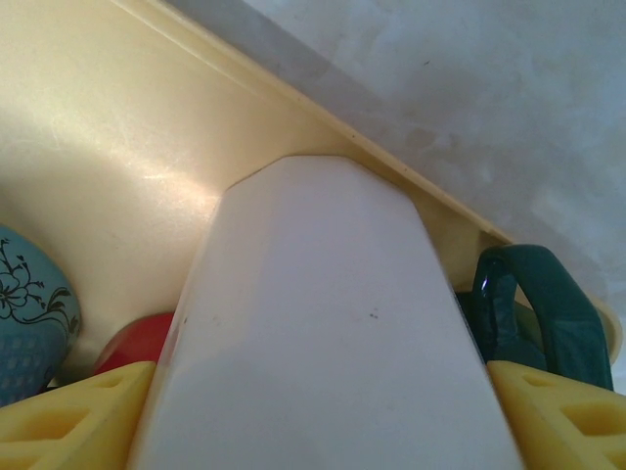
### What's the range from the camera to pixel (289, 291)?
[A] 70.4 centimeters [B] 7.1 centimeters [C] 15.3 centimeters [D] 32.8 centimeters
[B]

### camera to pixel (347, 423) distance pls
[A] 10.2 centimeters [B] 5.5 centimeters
[B]

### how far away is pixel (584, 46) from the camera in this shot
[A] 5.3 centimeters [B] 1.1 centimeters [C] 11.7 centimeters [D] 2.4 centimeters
[C]

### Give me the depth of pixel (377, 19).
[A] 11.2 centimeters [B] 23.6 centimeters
[A]

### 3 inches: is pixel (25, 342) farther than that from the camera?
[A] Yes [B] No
[A]

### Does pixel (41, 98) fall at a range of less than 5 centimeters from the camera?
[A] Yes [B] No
[B]

